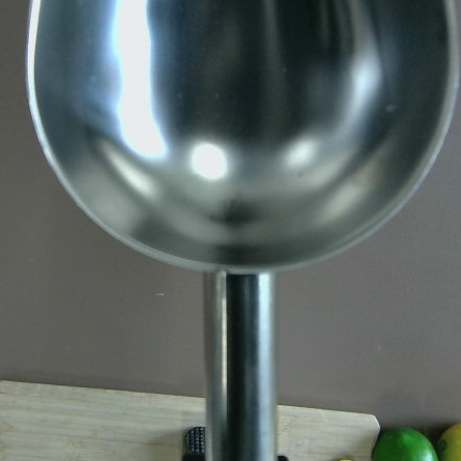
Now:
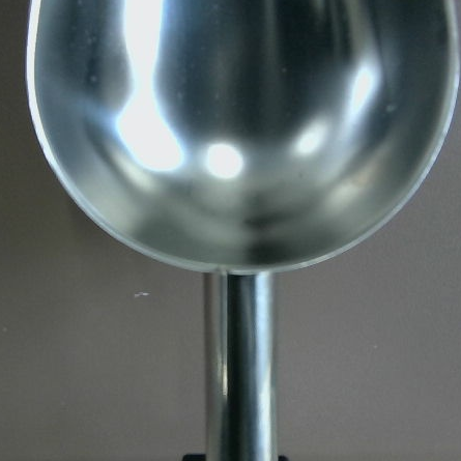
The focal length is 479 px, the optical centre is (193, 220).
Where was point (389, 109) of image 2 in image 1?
moved
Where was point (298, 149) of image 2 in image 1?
moved
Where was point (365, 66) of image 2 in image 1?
moved
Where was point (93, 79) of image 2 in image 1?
moved
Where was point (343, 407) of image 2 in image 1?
hidden
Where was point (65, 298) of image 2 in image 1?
[124, 291]
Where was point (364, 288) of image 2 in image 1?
hidden
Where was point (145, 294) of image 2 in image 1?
[163, 294]
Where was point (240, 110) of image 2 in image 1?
moved
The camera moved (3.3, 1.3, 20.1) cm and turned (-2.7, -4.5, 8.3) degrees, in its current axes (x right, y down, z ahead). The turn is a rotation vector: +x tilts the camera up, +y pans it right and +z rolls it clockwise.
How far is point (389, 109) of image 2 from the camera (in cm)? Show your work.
Match in image 1: it moved, so can't triangulate
Estimated depth ~ 12.7 cm
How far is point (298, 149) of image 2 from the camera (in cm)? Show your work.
Match in image 1: it moved, so can't triangulate
Estimated depth ~ 13.2 cm
